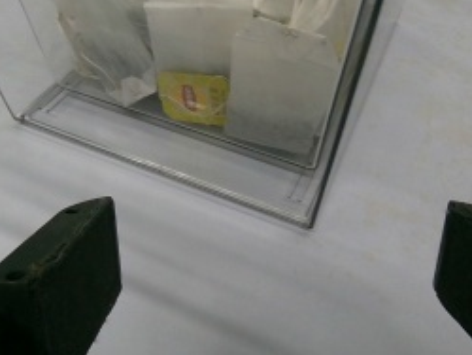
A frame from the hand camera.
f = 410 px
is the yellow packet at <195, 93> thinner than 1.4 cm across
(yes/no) No.
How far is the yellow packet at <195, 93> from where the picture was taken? About 18 cm.
